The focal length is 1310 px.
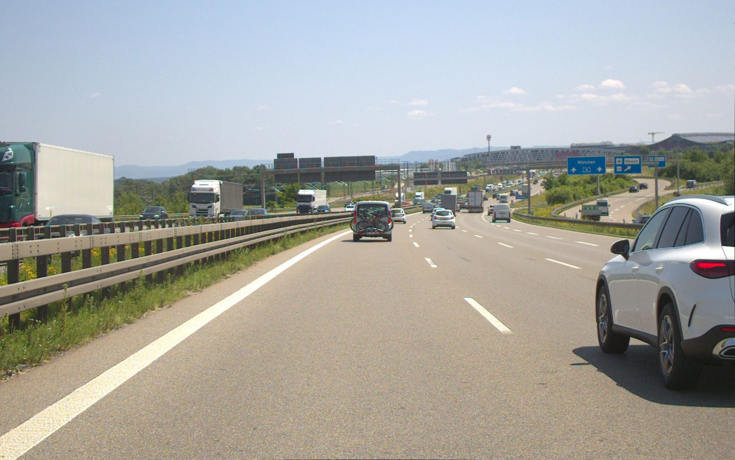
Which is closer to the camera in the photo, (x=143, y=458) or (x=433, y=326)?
(x=143, y=458)

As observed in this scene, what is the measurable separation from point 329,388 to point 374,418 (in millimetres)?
1580

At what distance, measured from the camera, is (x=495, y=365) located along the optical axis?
12824 mm

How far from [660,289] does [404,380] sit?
2.42 meters

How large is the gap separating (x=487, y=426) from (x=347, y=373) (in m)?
3.14

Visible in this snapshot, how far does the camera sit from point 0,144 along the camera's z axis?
156ft

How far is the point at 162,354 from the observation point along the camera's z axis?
1354 cm

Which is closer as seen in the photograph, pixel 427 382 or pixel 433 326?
pixel 427 382

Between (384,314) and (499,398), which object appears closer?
(499,398)

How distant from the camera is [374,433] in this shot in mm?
8917

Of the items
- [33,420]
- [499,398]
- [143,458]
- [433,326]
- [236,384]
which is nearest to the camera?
[143,458]

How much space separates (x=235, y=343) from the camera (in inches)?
583

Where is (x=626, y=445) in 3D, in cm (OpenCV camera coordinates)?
(170, 142, 853)

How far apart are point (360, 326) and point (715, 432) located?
325 inches

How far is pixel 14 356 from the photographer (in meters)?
11.3

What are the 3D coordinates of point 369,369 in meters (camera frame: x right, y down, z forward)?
(0.05, 1.35, 12.41)

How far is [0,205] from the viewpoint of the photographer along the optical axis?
4732cm

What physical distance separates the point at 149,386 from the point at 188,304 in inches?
365

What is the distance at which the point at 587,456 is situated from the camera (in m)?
8.14

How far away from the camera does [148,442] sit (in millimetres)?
8605

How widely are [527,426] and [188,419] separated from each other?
2428mm

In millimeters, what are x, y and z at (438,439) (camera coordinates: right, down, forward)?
(486, 1407, 8699)

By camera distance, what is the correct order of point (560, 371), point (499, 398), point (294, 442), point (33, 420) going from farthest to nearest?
point (560, 371), point (499, 398), point (33, 420), point (294, 442)
